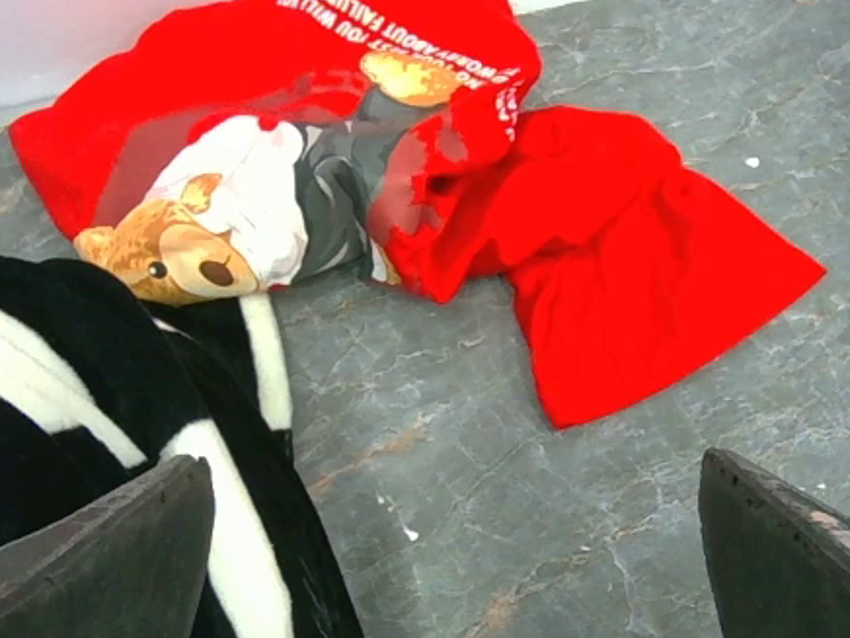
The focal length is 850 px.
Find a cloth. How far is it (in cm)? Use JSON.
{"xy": [320, 96], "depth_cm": 45.6}
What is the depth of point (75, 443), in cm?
22.4
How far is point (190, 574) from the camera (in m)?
0.135
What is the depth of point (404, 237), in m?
0.394
